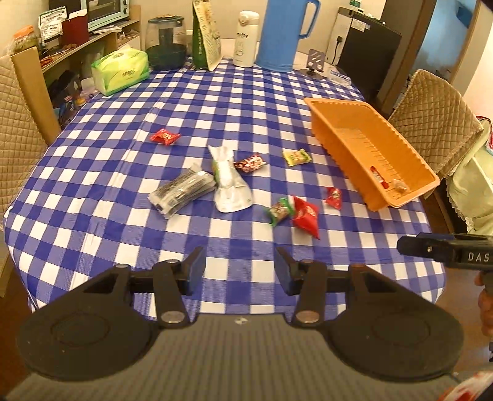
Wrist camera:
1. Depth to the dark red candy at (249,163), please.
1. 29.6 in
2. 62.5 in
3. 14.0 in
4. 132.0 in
3. 14.0 in
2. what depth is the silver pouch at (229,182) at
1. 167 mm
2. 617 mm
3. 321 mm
3. 321 mm
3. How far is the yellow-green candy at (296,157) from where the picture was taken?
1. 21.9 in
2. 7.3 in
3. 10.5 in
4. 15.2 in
4. 15.2 in
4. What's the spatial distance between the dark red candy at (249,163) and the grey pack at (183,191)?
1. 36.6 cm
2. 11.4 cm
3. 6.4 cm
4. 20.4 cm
2. 11.4 cm
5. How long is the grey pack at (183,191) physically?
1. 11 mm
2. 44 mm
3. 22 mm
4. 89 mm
4. 89 mm
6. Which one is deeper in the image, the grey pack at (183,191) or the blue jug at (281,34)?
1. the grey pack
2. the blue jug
2. the blue jug
